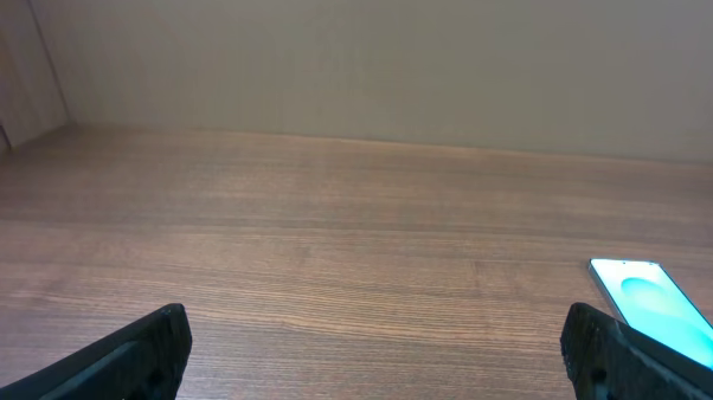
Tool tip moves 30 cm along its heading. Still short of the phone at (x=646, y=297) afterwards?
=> no
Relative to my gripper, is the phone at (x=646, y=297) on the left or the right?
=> right
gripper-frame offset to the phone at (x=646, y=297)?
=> right by 23.8 cm; down by 16.5 cm; forward by 19.2 cm
